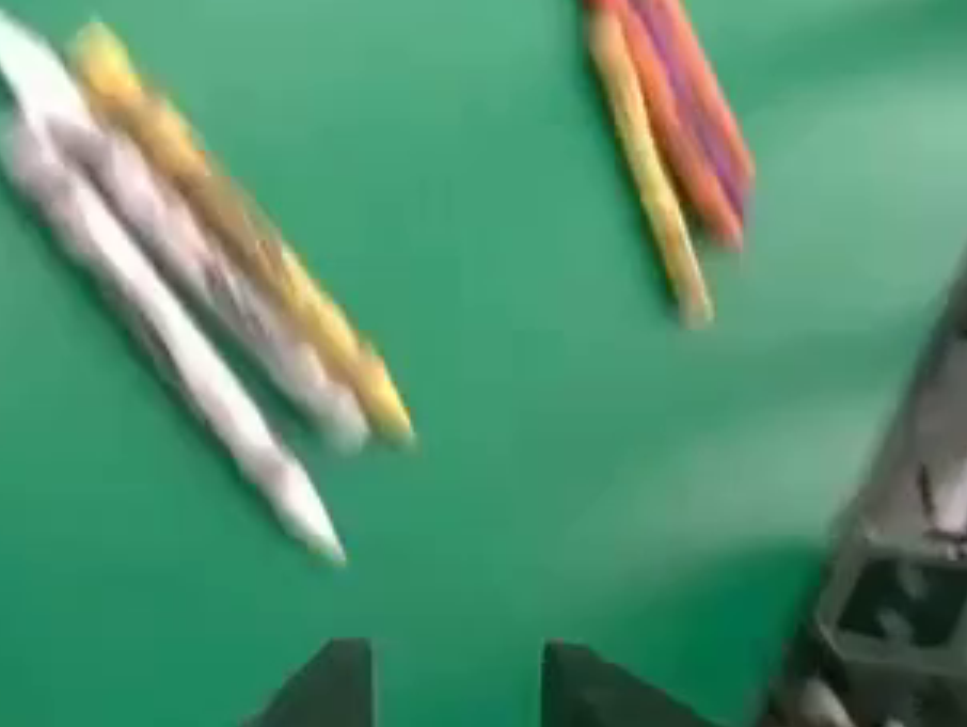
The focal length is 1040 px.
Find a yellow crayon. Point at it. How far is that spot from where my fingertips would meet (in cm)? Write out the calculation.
Where the fingertips would meet: at (464, 687), depth ≈ 11.0 cm
Yellow crayon: at (136, 107), depth ≈ 16.9 cm
Ahead = object depth - fingertip depth = 16.9 - 11.0 = 5.9 cm
Right of the fingertips ≈ -4.8 cm
Down from the fingertips ≈ -8.4 cm
Total distance = sqrt(ahead^2 + right^2 + down^2) = sqrt(5.9^2 + (-4.8)^2 + (-8.4)^2) = 11.3 cm
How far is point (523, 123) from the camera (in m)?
0.24
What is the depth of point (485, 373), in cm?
23.6
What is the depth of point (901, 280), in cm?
38.6
